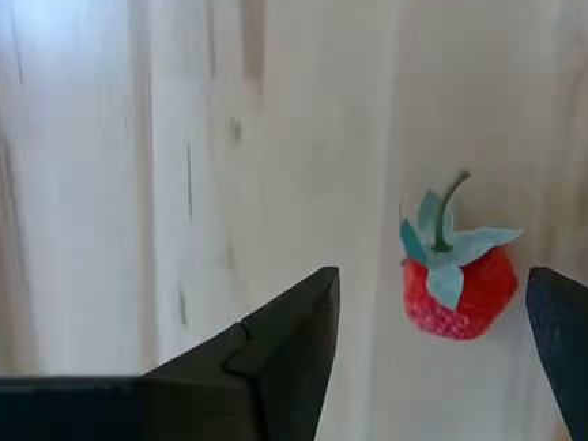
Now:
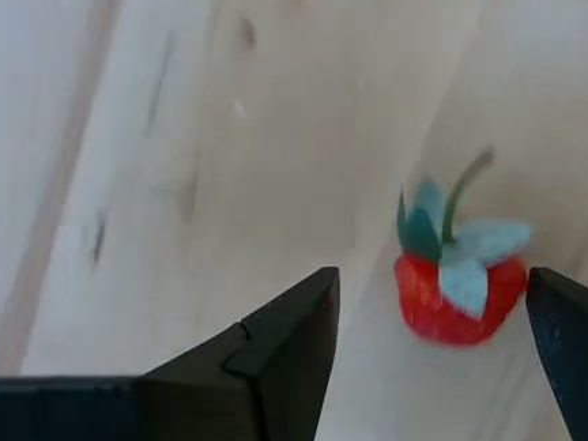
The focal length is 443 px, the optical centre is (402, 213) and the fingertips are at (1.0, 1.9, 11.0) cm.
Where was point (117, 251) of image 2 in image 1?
[196, 309]
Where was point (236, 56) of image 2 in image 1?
[233, 146]
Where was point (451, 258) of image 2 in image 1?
[444, 261]
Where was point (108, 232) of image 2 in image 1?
[186, 296]
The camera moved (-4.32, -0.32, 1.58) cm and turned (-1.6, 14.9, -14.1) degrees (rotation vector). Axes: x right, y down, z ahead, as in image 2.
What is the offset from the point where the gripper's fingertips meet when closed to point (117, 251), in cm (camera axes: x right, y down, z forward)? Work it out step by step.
Same point in image 1: (196, 309)
Lens distortion: small
Without the rotation = (196, 309) rotated by (1.6, -14.9, 14.1) degrees = (14, 234)
Shift in x = 14 - 117 = -103 px
Pixels from centre = 14 - 402 = -388 px
Depth = (focal length · move right - pixels from centre · move ahead) / shift = (443 · (-4.32) - (-388) · 1.58) / (-103) = (-1913.76 - (-613.04)) / (-103) = -1300.72 / (-103) = 12.6 cm
Right of the camera = (x - centre x) · depth / focal length = (117 - 402) · 12.6 / 443 = -8.1 cm
Down from the camera = (y - centre y) · depth / focal length = (251 - 213) · 12.6 / 443 = 1.1 cm
Offset = (right, down, depth) - fingertips = (-8.1, 1.1, 12.6) - (1.0, 1.9, 11.0) = (-9.1, -0.8, 1.6) cm
If I closed now, would that point be between the fingertips? no
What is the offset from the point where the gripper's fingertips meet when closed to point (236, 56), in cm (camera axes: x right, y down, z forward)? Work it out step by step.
Same point in image 1: (233, 146)
Lens distortion: small
Without the rotation = (233, 146) rotated by (1.6, -14.9, 14.1) degrees = (111, 62)
Shift in x = 111 - 236 = -125 px
Pixels from centre = 111 - 402 = -291 px
Depth = (focal length · move right - pixels from centre · move ahead) / shift = (443 · (-4.32) - (-291) · 1.58) / (-125) = (-1913.76 - (-459.78)) / (-125) = -1453.98 / (-125) = 11.6 cm
Right of the camera = (x - centre x) · depth / focal length = (236 - 402) · 11.6 / 443 = -4.3 cm
Down from the camera = (y - centre y) · depth / focal length = (56 - 213) · 11.6 / 443 = -4.1 cm
Offset = (right, down, depth) - fingertips = (-4.3, -4.1, 11.6) - (1.0, 1.9, 11.0) = (-5.3, -6.0, 0.6) cm
If I closed now, would that point be between the fingertips? no
